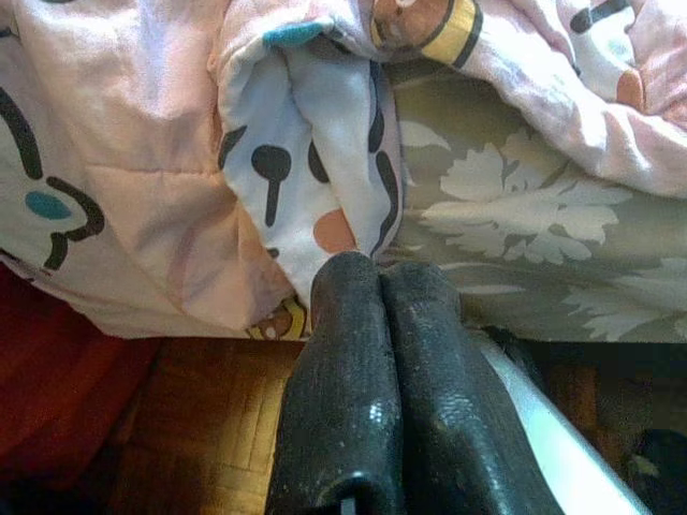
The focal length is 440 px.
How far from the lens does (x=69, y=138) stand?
24.7 cm

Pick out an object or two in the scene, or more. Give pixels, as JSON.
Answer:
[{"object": "brown wooden floor", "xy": [183, 430]}]

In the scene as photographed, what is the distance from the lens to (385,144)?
22.7 cm

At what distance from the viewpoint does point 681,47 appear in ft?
0.702

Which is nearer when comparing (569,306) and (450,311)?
(450,311)

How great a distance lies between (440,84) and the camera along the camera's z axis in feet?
0.764

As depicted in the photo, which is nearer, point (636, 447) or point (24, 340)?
point (24, 340)

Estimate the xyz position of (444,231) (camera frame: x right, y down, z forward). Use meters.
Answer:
(0.060, -0.014, 0.255)

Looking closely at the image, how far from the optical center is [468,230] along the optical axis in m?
0.251

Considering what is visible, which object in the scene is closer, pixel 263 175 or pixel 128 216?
pixel 263 175

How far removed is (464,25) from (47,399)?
50.9 centimetres

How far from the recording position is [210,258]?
0.862 feet

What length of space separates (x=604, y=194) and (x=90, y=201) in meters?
0.306

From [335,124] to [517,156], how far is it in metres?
0.105

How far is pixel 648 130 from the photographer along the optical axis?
8.35 inches

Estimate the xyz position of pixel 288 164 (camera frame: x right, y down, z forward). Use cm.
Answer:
(-2.5, -4.1, 19.9)

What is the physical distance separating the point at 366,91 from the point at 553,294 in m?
0.209

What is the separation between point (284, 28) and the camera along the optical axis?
0.147m
